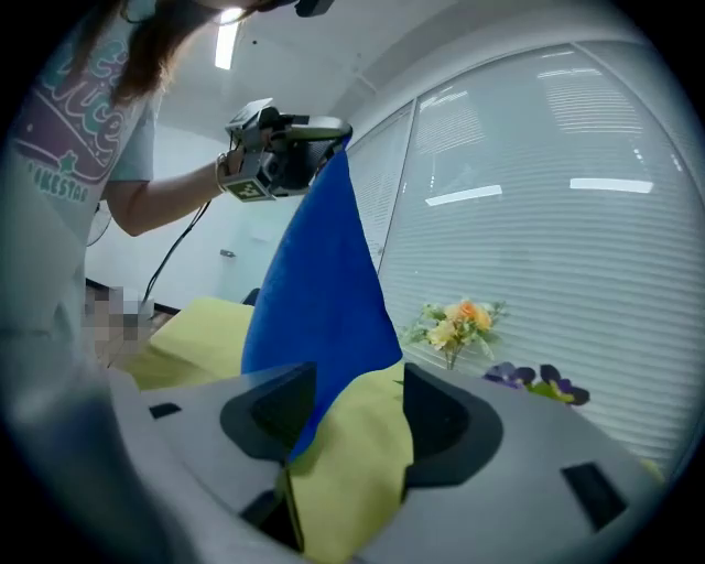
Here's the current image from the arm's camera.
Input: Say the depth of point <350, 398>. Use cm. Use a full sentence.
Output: The depth of point <350, 398> is 24.7 centimetres.
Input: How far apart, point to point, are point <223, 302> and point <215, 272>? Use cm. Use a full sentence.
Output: A string stretched from point <223, 302> to point <215, 272> would measure 182.2 centimetres.
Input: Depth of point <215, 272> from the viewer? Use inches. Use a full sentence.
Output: Along the camera's viewing axis, point <215, 272> is 70.5 inches out.
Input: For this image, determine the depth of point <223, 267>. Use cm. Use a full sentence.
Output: Point <223, 267> has a depth from the camera of 184.2 centimetres.
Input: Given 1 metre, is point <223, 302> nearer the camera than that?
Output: Yes.
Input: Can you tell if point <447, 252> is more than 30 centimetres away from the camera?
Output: Yes.
